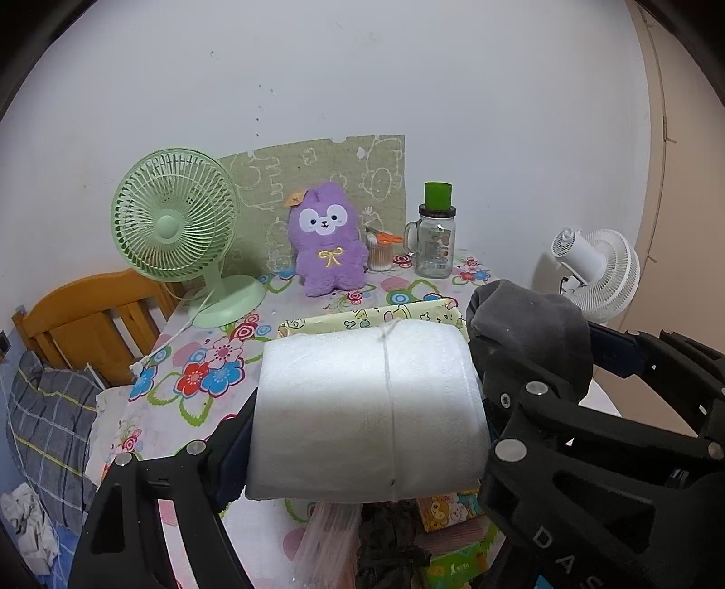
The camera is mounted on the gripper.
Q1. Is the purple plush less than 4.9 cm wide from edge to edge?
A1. No.

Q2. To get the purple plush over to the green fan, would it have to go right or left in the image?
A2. left

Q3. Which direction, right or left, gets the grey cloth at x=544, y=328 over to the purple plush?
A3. left

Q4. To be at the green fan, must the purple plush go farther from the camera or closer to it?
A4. closer

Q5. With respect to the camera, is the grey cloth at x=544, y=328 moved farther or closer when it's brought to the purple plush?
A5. farther

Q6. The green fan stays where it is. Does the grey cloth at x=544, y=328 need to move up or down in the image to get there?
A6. up

